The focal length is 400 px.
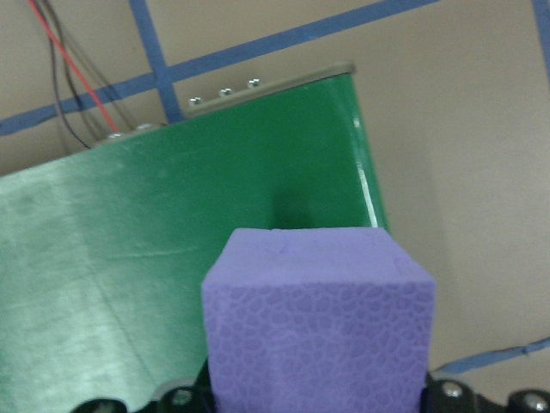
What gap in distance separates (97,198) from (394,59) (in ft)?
0.61

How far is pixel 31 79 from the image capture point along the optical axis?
24.3 cm

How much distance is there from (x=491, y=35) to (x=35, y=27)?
278 mm

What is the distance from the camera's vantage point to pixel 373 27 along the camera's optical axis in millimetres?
242

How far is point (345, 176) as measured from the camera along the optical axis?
0.18 metres

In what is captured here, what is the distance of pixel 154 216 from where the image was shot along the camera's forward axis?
18.4 cm

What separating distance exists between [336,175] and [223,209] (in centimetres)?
5.4

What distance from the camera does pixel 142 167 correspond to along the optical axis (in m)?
0.18

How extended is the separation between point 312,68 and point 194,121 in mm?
100

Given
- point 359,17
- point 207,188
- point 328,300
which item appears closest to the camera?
point 328,300

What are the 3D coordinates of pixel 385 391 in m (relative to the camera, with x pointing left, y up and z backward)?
(-0.030, -0.052, -0.112)

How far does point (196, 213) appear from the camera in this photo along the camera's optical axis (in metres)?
0.18

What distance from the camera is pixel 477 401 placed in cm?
10.6

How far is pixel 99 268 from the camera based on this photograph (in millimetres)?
187

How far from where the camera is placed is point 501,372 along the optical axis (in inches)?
10.63

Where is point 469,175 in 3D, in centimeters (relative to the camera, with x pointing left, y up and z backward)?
(-12.2, 2.0, -25.3)

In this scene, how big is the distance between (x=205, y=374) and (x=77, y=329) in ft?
0.33

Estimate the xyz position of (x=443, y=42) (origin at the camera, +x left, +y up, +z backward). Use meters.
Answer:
(-0.101, 0.100, -0.244)

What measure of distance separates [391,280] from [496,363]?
220mm

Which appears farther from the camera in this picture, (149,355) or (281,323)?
(149,355)

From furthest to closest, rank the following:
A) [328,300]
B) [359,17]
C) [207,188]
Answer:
[359,17] > [207,188] > [328,300]

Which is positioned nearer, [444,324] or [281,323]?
[281,323]

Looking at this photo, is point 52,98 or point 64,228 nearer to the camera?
point 64,228
